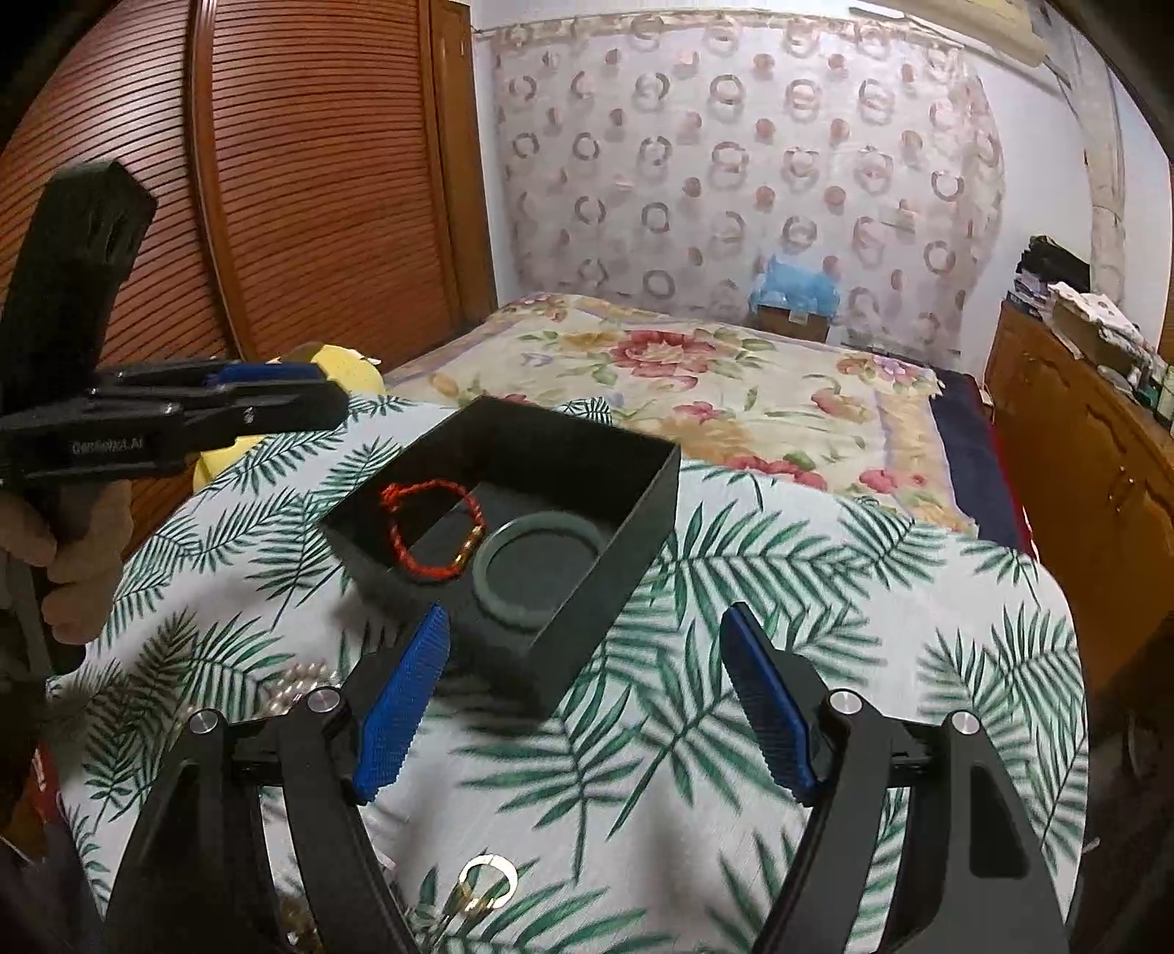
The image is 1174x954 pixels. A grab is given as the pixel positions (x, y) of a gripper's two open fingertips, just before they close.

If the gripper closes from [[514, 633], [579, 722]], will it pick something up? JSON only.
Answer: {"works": true}

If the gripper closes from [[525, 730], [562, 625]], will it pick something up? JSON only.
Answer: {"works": false, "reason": "finger_hits_object"}

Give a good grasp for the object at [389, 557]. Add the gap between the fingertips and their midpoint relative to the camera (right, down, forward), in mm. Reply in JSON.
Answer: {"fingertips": [[378, 652], [470, 598]], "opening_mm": 47, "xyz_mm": [-67, 54, 175]}

